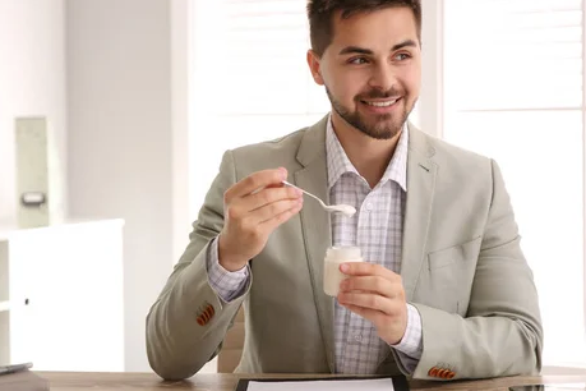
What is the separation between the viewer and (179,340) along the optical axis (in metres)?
1.65

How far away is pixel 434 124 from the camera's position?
316 centimetres

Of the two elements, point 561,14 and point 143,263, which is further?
point 143,263

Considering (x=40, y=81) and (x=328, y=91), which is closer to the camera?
(x=328, y=91)

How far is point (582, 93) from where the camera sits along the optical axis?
114 inches

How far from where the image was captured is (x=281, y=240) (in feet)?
6.03

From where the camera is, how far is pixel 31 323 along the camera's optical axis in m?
3.00

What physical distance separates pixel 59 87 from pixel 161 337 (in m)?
2.31

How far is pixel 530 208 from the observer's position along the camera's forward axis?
3006 mm

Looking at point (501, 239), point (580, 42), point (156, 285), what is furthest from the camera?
point (156, 285)

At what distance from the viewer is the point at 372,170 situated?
6.36ft

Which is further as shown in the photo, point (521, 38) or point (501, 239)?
point (521, 38)

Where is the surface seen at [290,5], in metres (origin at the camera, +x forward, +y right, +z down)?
(3.43, -0.01, -0.75)

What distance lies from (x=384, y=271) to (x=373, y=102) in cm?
48

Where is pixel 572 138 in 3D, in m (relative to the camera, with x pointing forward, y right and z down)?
(2.93, 0.95, -0.19)

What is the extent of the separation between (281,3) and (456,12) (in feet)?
2.40

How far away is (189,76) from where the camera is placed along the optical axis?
355cm

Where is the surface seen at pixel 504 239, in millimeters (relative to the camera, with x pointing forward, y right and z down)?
(1877, 460, 96)

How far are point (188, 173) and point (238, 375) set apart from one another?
200 cm

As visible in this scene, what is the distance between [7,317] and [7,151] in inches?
33.9

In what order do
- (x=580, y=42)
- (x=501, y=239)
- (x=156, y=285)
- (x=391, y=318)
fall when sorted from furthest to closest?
1. (x=156, y=285)
2. (x=580, y=42)
3. (x=501, y=239)
4. (x=391, y=318)

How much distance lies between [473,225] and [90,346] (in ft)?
6.15

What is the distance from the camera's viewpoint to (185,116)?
3.54 m
